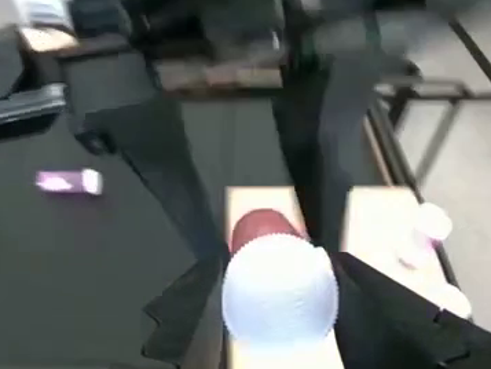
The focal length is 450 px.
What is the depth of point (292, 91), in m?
0.173
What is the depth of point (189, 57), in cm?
14.5
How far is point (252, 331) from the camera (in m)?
0.100
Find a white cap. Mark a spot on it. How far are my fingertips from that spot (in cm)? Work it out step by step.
Where the fingertips would meet: pixel (273, 269), depth ≈ 10.9 cm
White cap: pixel (278, 285), depth ≈ 9.9 cm
Ahead = object depth - fingertip depth = 9.9 - 10.9 = -1.0 cm
Right of the fingertips ≈ 0.0 cm
Down from the fingertips ≈ 0.2 cm
Straight-line distance = √(ahead² + right² + down²) = √((-1.0)² + 0.0² + 0.2²) = 1.0 cm
